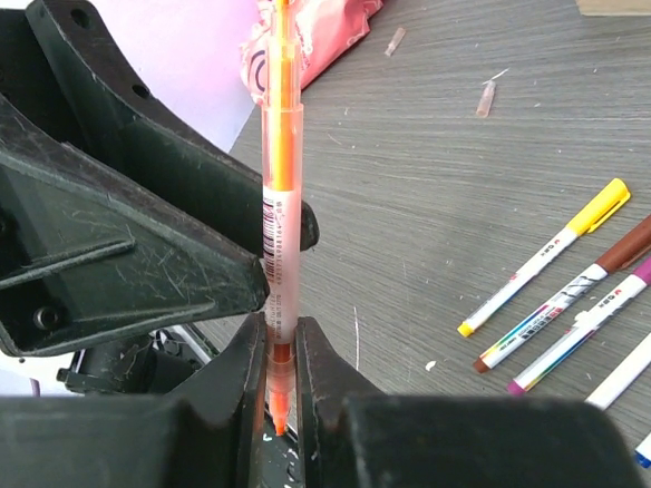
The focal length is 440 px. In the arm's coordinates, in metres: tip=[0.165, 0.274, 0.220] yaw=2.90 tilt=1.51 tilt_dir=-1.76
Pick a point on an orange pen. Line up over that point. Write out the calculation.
Orange pen: at (283, 110)
Where the gripper would land: (281, 324)
Error right in the image ≈ 0.052 m
Error up in the image ≈ 0.015 m
Image right, in the arm's axes = (cos(yaw), sin(yaw)) = (cos(2.90), sin(2.90)) = (-0.971, 0.239)
Image up, in the arm's axes = (-sin(yaw), cos(yaw)) = (-0.239, -0.971)
Move = error right × image right + error up × image up = 0.052 × (-0.971, 0.239) + 0.015 × (-0.239, -0.971) = (-0.054, -0.002) m
Goal = tip + move = (0.165, 0.274) + (-0.054, -0.002) = (0.111, 0.272) m
Distance to move = √((-0.054)² + (-0.002)²) = 0.054 m
Lined up before the move (within 0.02 m)? 0.054 ≥ 0.02, so no
